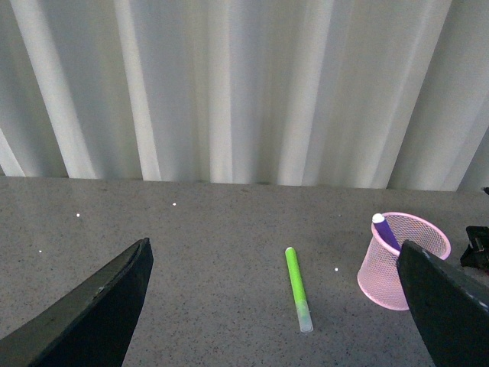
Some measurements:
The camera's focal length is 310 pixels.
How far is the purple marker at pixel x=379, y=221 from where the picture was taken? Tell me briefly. Close to 36.9 cm.
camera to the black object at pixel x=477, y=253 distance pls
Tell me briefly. Estimated at 44.1 cm.
